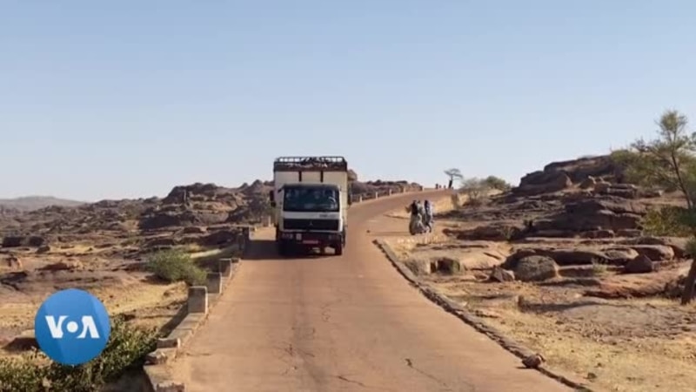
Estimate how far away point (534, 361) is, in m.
13.141
